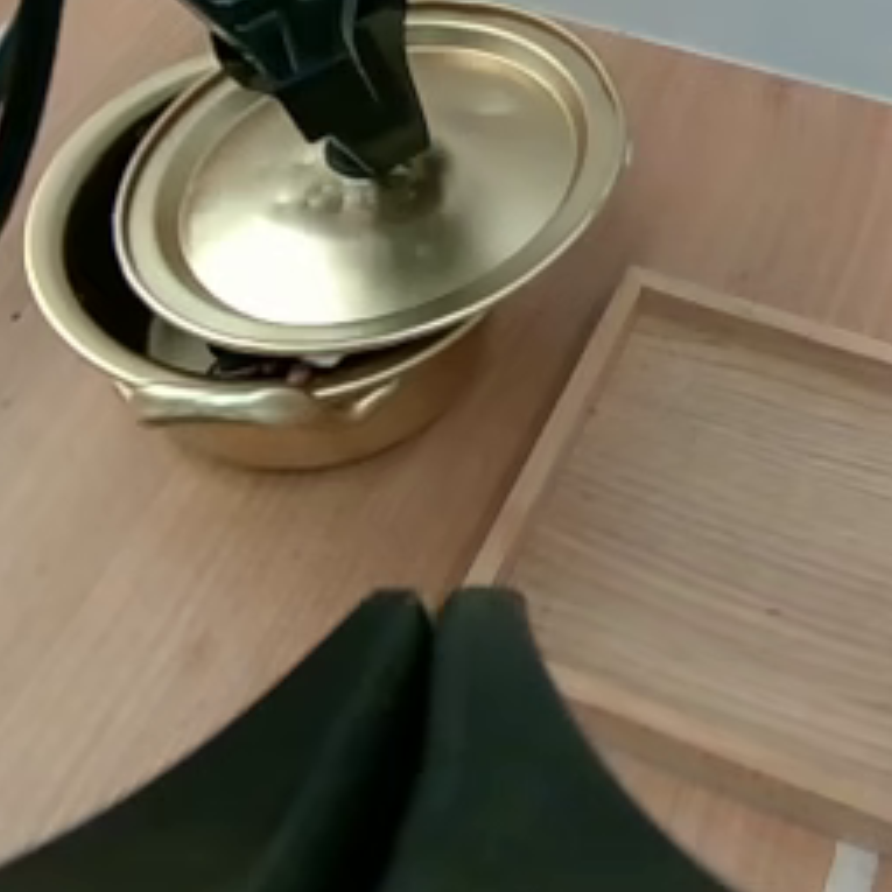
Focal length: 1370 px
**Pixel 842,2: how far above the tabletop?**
1.8 inches

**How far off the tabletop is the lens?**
15.6 inches

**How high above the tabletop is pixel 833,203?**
0.0 inches

